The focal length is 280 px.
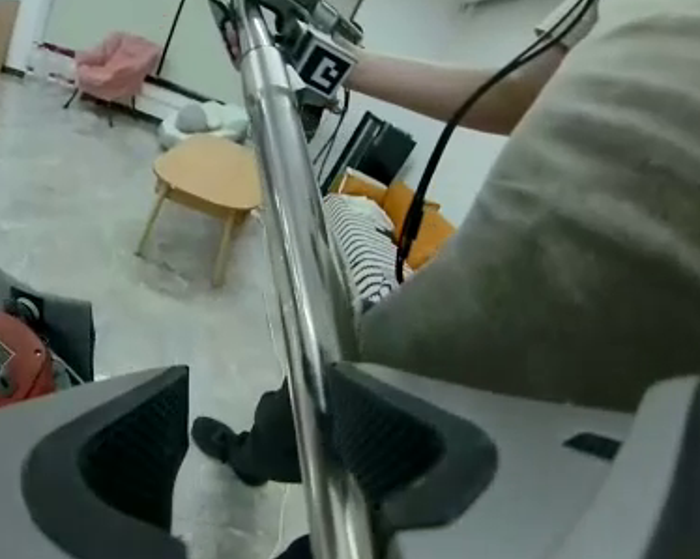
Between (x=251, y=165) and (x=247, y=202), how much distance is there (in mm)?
528

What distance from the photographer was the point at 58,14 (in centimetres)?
121.0

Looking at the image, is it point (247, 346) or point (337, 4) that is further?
point (337, 4)

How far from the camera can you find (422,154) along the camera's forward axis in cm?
278.0

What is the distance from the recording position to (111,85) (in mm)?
1607

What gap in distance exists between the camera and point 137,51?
1.737 metres

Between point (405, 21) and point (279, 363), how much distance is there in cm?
342.5

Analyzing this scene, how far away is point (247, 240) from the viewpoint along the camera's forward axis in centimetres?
173.8

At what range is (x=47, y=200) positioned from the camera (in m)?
0.878

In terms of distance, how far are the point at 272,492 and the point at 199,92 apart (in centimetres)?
350.0

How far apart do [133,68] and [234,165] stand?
6.635 ft

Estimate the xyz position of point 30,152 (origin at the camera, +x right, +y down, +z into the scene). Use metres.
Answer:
(-2.029, -0.782, 0.954)

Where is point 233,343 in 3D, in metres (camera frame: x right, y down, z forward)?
(-0.473, 0.281, 1.119)

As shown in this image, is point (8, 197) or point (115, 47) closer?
point (8, 197)

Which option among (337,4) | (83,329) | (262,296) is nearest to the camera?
(83,329)

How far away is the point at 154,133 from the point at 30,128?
1240 mm

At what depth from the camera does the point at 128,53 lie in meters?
1.685

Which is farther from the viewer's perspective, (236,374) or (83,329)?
(236,374)

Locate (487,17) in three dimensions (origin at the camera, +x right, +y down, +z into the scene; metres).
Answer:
(1.616, -2.491, 2.176)

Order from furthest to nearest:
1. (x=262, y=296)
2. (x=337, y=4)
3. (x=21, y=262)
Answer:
(x=337, y=4) → (x=262, y=296) → (x=21, y=262)

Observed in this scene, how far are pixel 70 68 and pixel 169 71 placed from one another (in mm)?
1188

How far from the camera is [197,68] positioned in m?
2.241

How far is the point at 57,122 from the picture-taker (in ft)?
4.310
